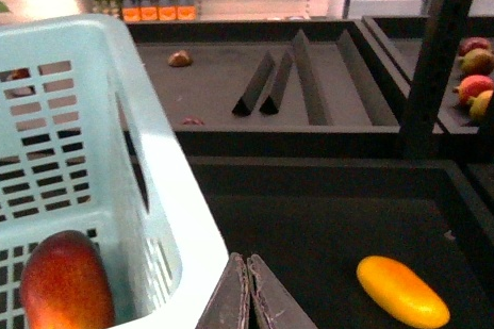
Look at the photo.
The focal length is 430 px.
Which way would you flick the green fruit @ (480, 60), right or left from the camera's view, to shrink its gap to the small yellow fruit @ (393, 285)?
Left.

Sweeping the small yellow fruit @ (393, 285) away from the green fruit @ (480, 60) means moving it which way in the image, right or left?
Left.

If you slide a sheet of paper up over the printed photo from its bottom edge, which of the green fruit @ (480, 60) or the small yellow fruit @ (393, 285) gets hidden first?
The small yellow fruit.

